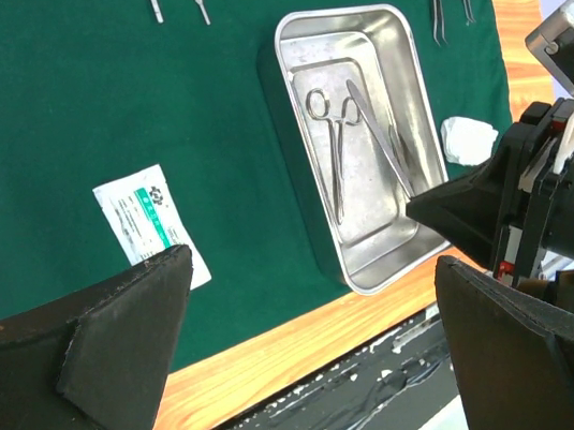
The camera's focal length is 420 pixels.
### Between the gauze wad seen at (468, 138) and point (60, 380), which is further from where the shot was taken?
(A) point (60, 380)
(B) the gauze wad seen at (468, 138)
B

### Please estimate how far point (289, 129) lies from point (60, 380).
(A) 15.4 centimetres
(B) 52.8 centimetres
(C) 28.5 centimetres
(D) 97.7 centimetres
C

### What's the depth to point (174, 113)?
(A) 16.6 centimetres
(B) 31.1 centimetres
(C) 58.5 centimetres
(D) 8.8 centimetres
B

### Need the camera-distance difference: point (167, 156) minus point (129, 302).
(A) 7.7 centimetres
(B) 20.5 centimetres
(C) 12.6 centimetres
B

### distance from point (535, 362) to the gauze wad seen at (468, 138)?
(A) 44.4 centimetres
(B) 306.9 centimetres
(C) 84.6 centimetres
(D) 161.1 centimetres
A

